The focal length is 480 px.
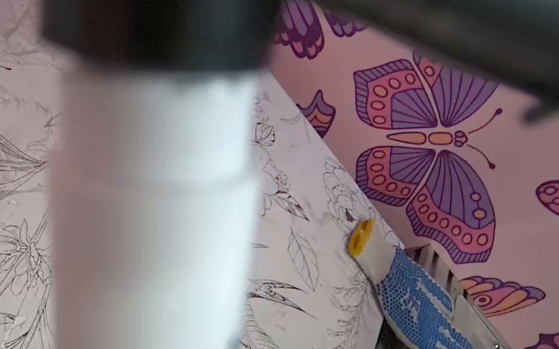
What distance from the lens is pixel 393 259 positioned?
588 mm

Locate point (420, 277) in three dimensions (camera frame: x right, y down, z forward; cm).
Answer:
(15.2, 11.5, 61.8)

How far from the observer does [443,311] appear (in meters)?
0.614

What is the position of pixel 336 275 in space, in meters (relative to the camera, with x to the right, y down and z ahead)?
(0.051, 0.094, 0.505)

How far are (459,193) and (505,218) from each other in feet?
0.179

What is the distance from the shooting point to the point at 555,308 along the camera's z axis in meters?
0.689

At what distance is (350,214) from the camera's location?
586 millimetres

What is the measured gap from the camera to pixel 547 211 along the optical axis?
649 mm

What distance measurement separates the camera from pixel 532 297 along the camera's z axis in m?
0.691

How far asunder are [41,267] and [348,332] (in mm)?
303

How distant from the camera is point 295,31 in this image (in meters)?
0.637

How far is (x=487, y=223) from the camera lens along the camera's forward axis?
67.0 cm

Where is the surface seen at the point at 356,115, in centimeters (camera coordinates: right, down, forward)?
(8.3, -6.4, 65.9)

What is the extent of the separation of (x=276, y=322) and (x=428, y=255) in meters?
0.329

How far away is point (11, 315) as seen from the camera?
23.1cm
